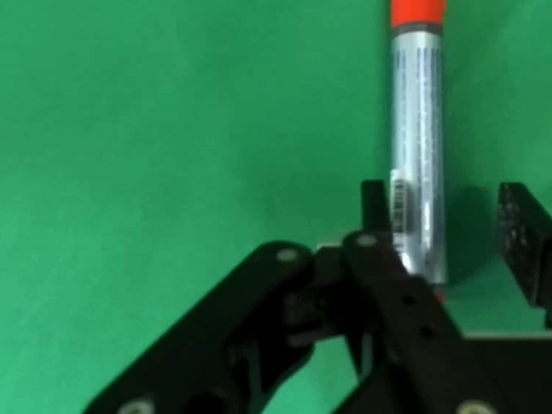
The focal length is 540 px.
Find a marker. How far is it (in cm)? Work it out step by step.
Location: (418, 123)
Opposite edges: (392, 106), (442, 106)
Size in pixels = 442 − 392 = 50 px
Real size ≈ 1.7 cm
Depth = focal length × real size / size in pixels = 540 × 1.7 / 50 = 18.4 cm
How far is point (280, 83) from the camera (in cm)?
20.1
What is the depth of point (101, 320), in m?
0.200
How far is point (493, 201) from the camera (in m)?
0.187
